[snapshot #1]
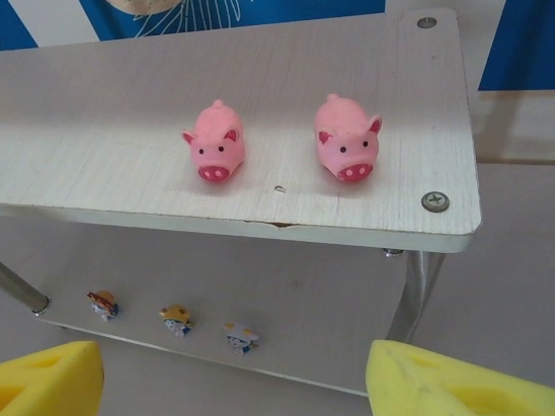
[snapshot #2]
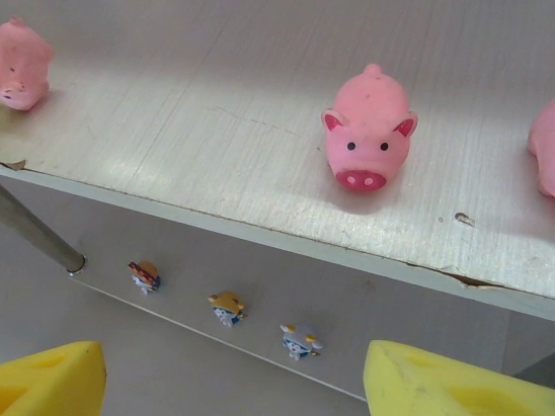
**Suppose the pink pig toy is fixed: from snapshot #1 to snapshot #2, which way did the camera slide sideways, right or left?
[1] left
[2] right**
[1] left

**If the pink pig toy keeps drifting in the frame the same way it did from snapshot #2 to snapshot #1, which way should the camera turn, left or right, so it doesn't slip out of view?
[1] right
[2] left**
[2] left

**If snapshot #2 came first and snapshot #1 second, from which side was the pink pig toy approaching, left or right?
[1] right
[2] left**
[1] right

